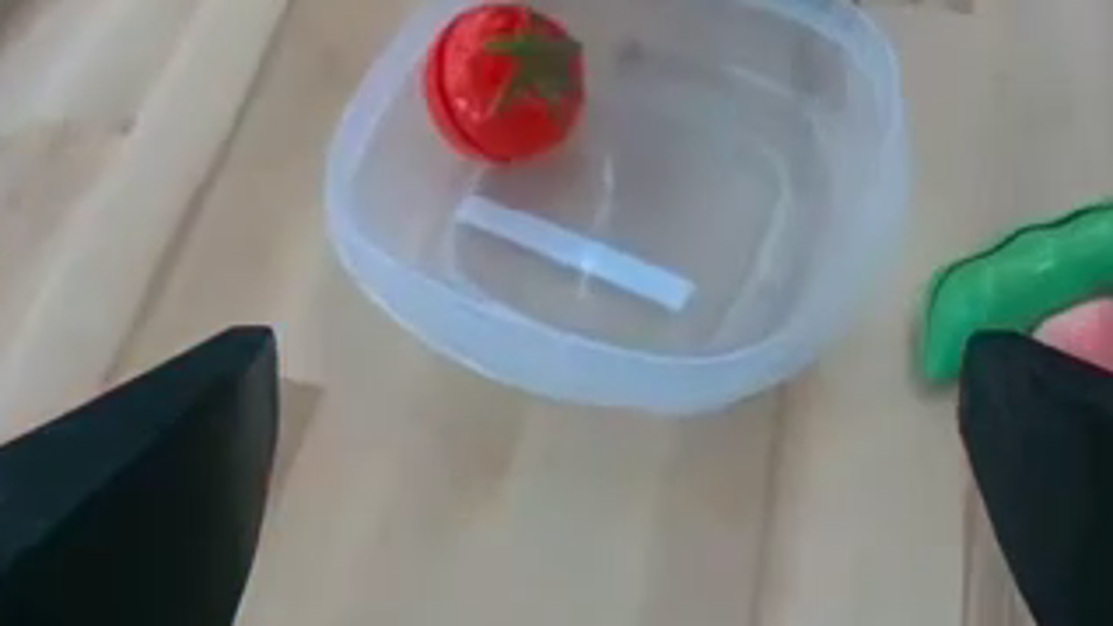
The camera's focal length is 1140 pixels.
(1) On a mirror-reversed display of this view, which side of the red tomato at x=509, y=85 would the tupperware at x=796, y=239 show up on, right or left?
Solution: Left
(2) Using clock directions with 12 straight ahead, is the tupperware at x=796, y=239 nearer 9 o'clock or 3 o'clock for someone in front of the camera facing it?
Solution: 9 o'clock
